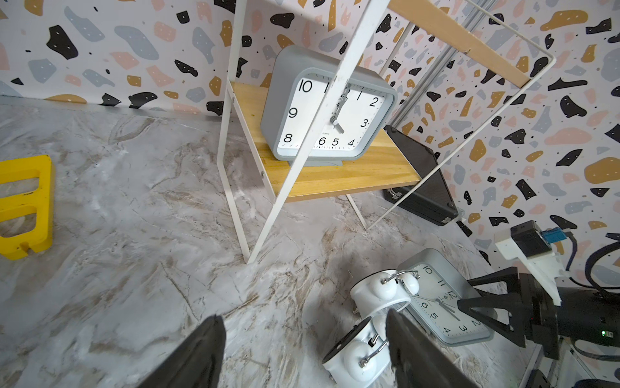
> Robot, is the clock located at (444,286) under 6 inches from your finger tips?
no
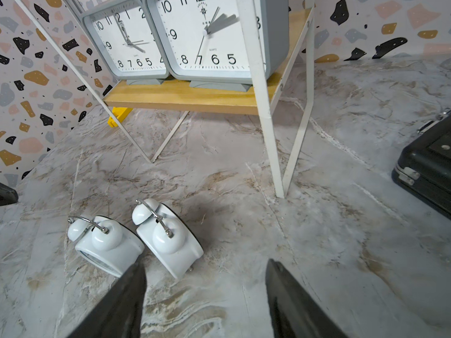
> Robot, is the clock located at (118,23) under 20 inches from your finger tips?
yes
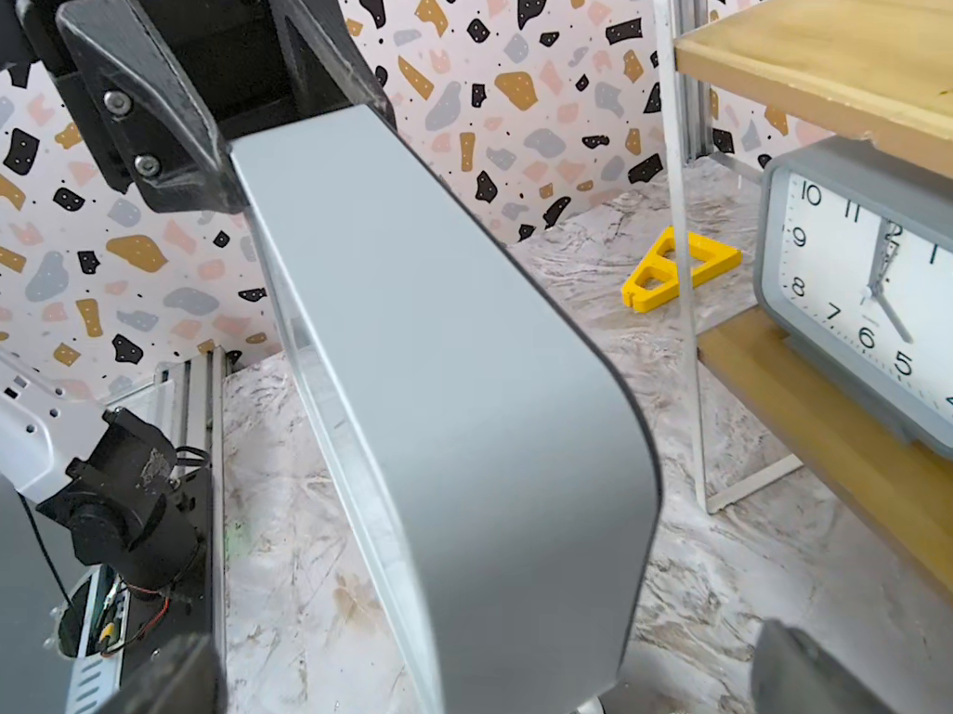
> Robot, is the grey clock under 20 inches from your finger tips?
yes
